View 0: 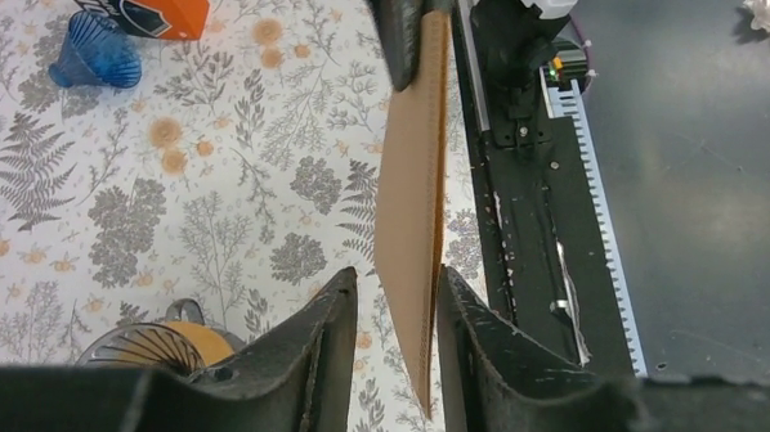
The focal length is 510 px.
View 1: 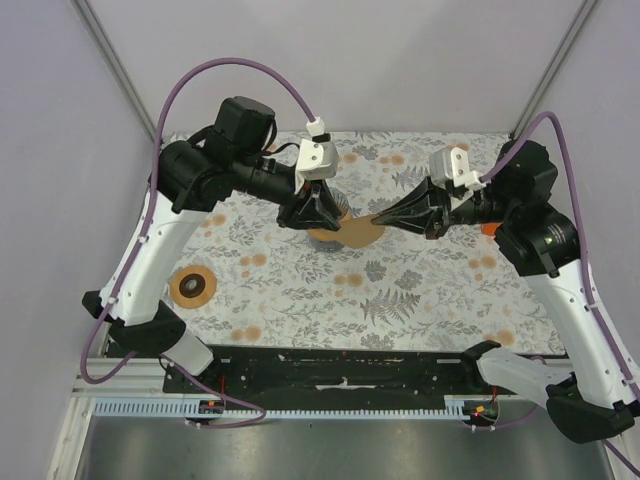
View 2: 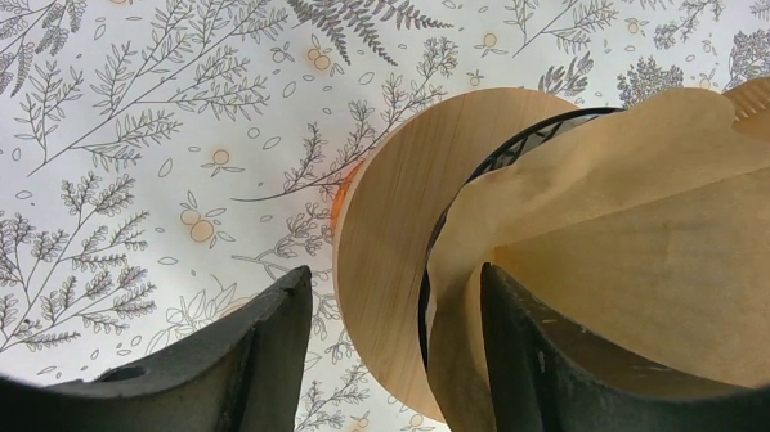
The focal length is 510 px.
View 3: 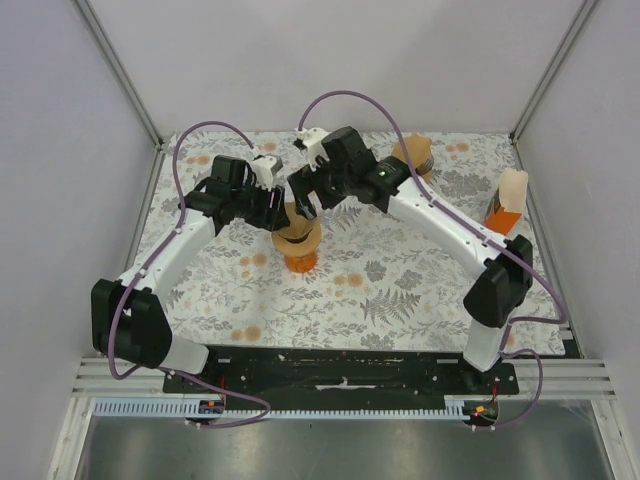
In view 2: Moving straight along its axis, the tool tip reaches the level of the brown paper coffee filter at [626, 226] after 0.4 inches.
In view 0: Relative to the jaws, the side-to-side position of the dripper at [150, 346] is 7.8 inches to the left.
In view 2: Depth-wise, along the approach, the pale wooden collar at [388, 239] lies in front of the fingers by 0.7 inches.
